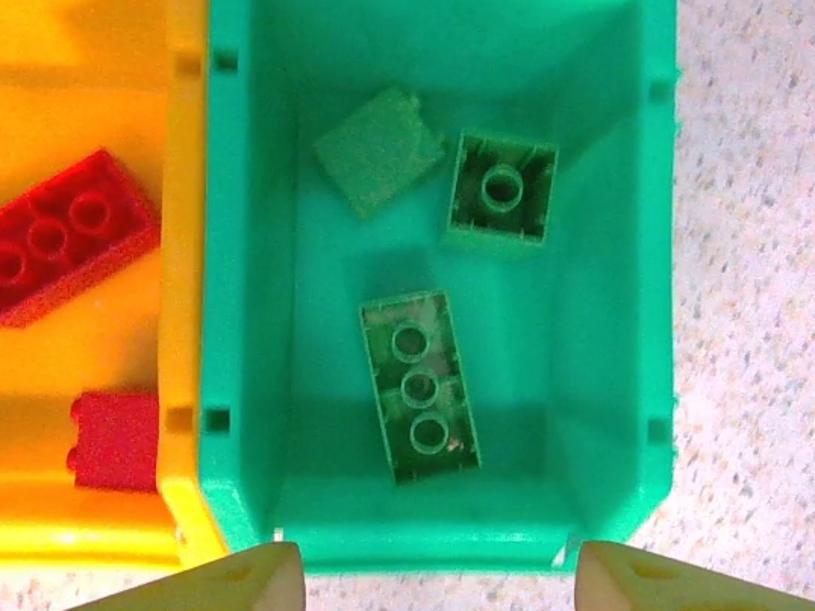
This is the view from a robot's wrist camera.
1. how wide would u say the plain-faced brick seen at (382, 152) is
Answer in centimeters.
3.9
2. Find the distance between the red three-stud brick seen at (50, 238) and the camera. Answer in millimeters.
199
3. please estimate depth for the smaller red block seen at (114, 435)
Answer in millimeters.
187
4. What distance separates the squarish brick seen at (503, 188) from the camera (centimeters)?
19.2
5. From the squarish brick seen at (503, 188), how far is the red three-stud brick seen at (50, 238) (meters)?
0.153
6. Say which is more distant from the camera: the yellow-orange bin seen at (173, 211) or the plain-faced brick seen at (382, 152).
plain-faced brick
